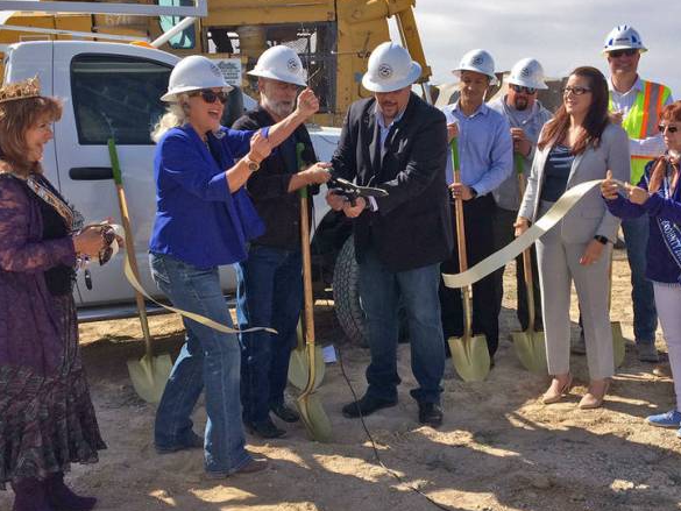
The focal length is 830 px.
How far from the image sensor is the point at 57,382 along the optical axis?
328 cm

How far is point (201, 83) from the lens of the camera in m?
3.45

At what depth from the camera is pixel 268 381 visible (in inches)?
174

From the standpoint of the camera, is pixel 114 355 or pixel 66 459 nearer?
pixel 66 459

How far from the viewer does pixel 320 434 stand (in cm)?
434

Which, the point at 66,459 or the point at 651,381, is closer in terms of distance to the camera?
the point at 66,459

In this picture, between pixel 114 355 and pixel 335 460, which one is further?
pixel 114 355

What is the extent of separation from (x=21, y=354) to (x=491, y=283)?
3156 mm

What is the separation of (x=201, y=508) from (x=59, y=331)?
0.98 meters

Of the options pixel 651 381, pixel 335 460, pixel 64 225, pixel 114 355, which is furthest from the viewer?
pixel 114 355

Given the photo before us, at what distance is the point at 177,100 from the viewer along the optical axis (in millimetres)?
3542

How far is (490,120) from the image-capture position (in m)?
5.04

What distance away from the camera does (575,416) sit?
455 centimetres

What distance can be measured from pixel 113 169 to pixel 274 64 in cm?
141

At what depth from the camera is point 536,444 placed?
4.17 metres

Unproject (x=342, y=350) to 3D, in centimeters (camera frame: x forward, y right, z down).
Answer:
(588, 2, 68)

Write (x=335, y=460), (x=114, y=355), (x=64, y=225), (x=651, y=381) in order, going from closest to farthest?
1. (x=64, y=225)
2. (x=335, y=460)
3. (x=651, y=381)
4. (x=114, y=355)

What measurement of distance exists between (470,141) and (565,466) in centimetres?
209

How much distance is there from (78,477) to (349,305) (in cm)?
212

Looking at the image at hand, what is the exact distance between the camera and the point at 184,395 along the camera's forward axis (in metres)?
4.04

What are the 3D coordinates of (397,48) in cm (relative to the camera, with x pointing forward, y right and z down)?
(418, 29, -105)

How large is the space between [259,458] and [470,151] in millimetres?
2266

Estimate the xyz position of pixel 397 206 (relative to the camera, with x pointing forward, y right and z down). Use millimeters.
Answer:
(4251, 294, -252)
